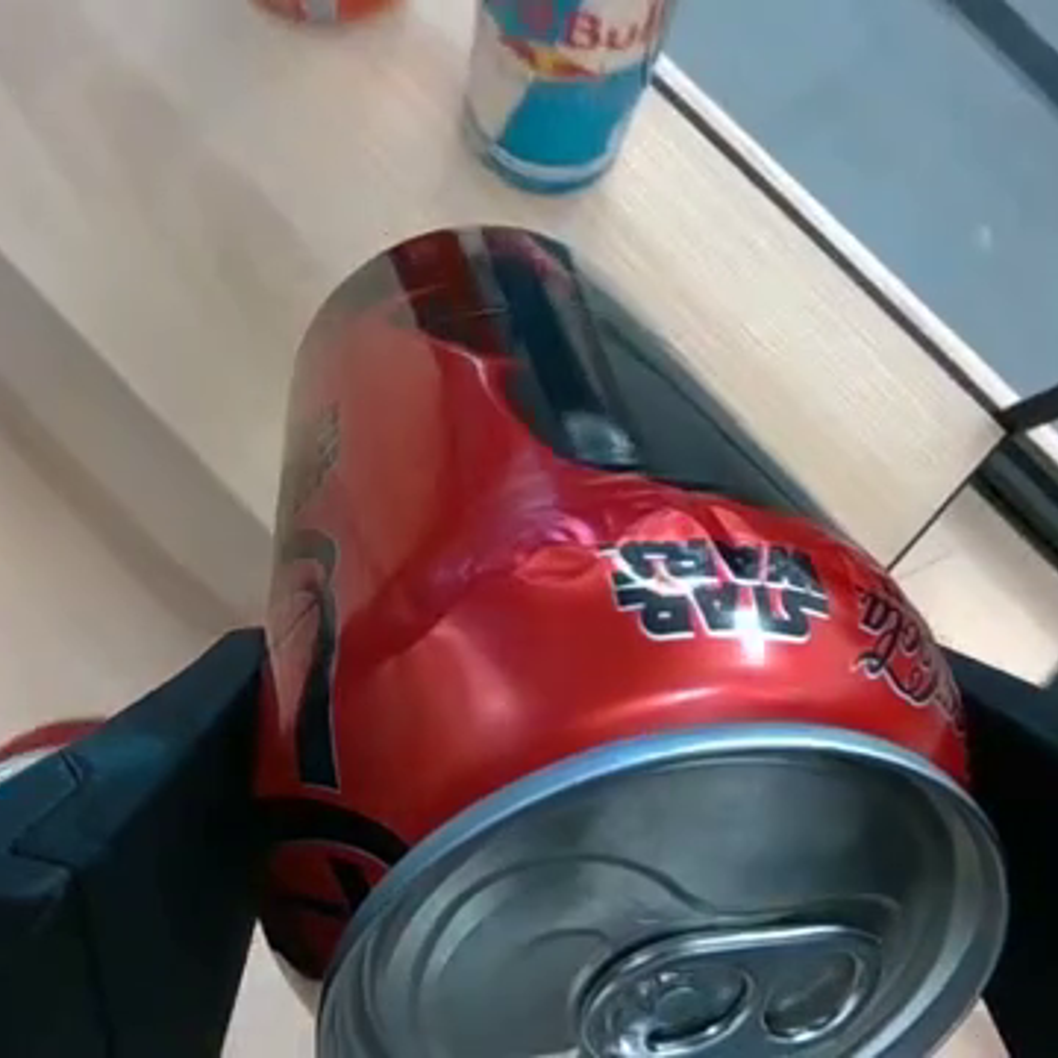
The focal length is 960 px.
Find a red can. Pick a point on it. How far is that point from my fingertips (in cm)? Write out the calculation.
Where the fingertips would meet: pixel (616, 684), depth ≈ 10.9 cm
Red can: pixel (636, 850), depth ≈ 6.5 cm
Ahead = object depth - fingertip depth = 6.5 - 10.9 = -4.4 cm
Right of the fingertips ≈ -0.3 cm
Down from the fingertips ≈ 0.4 cm
Distance = sqrt(ahead^2 + right^2 + down^2) = sqrt((-4.4)^2 + (-0.3)^2 + 0.4^2) = 4.4 cm
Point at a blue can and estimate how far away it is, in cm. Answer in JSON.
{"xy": [565, 54], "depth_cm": 24.3}
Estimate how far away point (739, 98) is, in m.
1.366
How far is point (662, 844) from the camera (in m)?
0.066
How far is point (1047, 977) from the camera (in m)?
0.078
